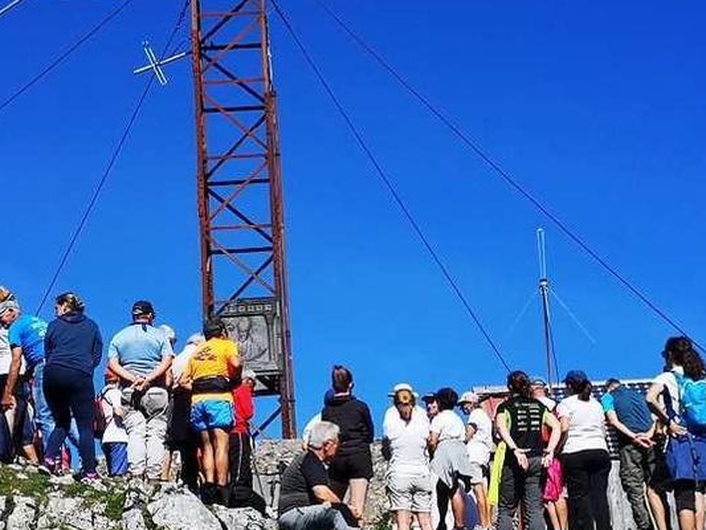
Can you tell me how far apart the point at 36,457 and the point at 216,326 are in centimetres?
225

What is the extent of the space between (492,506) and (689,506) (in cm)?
318

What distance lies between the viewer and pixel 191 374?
12164 millimetres

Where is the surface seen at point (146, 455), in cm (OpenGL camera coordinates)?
(-188, -173, -1323)

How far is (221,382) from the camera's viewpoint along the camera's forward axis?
12.1 meters

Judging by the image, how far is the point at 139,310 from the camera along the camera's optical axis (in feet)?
42.4

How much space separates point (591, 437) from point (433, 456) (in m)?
1.80

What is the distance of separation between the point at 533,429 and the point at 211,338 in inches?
113

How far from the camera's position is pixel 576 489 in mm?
13225

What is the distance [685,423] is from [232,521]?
378cm

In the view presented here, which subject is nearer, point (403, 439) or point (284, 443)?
point (403, 439)

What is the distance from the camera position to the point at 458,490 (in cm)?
1467

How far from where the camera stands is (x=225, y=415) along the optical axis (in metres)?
12.1

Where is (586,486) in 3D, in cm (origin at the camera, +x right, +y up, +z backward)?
(210, -200, -1319)

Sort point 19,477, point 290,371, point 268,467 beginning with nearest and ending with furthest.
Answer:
1. point 19,477
2. point 268,467
3. point 290,371

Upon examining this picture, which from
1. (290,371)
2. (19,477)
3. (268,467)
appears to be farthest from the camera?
(290,371)

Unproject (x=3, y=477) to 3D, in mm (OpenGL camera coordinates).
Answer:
(-2790, -1696, -11556)

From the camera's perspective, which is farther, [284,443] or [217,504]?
[284,443]

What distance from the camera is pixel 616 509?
1531 cm

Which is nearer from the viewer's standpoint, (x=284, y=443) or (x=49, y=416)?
(x=49, y=416)

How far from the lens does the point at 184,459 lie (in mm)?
12676

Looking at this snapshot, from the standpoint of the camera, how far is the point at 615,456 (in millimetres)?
16220

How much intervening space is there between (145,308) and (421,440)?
108 inches
